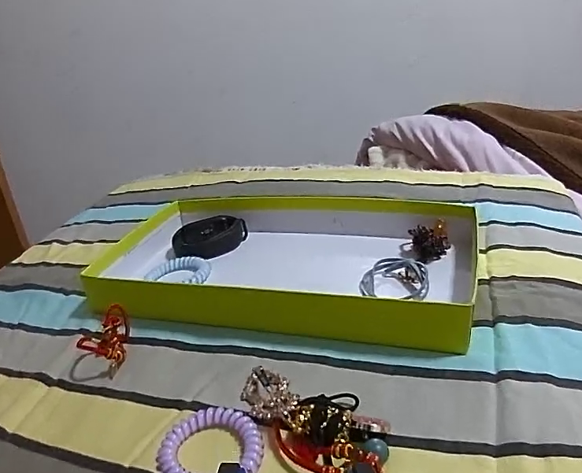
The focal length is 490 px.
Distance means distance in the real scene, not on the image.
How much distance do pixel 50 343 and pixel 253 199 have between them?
0.21 meters

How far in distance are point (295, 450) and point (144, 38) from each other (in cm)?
136.6

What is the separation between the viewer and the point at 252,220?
0.45 meters

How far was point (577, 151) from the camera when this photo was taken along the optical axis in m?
0.65

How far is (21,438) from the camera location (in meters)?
0.24

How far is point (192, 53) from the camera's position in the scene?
4.433 ft

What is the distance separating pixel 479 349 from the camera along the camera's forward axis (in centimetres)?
26.3

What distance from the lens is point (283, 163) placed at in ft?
5.03

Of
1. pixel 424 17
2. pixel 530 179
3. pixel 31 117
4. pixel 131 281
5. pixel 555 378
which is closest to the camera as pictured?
pixel 555 378

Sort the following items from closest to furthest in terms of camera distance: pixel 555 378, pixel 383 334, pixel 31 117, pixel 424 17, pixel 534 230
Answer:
pixel 555 378 < pixel 383 334 < pixel 534 230 < pixel 31 117 < pixel 424 17

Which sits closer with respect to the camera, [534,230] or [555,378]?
[555,378]

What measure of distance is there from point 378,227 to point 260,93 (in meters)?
1.13

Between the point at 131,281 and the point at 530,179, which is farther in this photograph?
the point at 530,179

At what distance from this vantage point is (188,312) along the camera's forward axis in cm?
31.8

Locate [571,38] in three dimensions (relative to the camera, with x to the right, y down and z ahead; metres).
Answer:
(1.049, -0.841, 1.548)

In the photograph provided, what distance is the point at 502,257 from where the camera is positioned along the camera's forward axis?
1.149ft

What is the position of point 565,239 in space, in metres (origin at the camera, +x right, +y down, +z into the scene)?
(0.237, -0.009, 0.376)

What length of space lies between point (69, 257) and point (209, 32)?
3.519ft

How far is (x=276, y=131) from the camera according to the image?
1498mm

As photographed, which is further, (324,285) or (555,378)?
(324,285)

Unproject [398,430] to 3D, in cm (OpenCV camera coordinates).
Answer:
(5.3, 9.2, 21.6)

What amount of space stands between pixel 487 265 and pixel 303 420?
206 mm

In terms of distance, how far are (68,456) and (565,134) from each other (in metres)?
0.82
